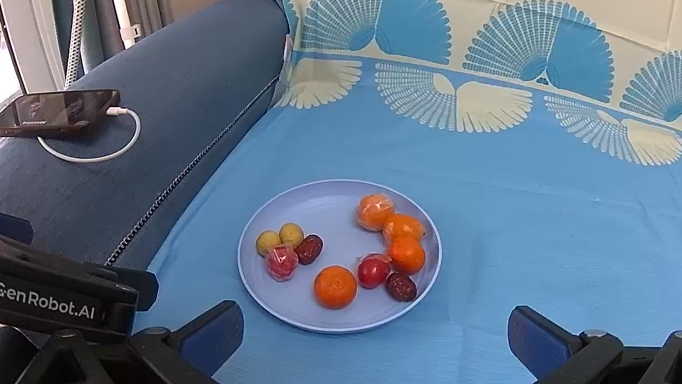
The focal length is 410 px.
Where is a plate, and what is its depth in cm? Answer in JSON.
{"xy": [323, 208], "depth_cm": 45.6}
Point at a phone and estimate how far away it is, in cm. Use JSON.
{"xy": [56, 114], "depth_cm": 30.8}
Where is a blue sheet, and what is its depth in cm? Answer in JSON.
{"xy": [569, 230], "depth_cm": 44.2}
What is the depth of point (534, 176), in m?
0.516
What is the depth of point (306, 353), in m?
0.329
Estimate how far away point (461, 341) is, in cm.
34.1
